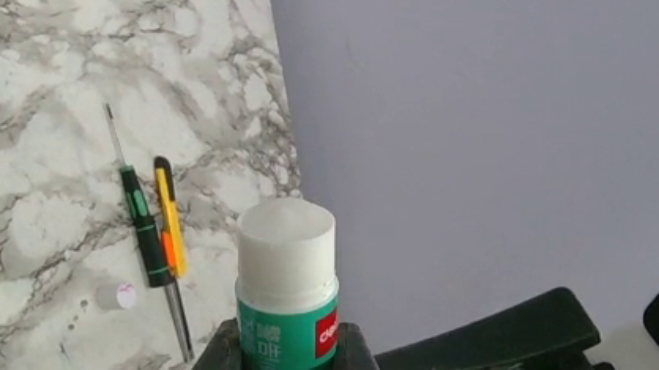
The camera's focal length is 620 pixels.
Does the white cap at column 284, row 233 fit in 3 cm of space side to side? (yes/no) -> yes
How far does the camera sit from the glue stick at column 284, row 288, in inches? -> 4.3
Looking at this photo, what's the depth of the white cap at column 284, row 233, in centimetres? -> 10.6
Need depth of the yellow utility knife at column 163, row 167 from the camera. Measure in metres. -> 0.521
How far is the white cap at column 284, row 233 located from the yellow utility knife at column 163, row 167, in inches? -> 17.3
